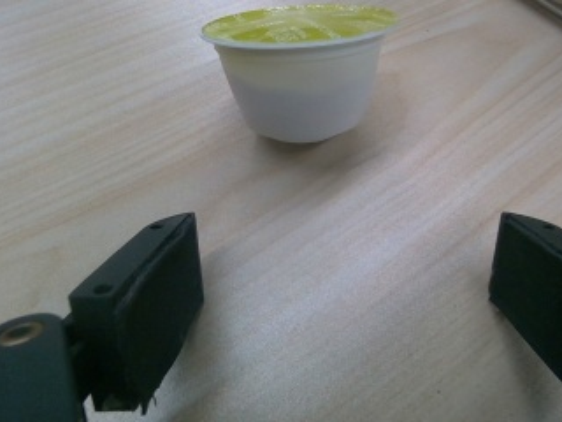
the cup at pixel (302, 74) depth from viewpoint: 0.096 m.
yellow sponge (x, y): No yellow sponge visible.
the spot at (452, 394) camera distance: 0.091 m.
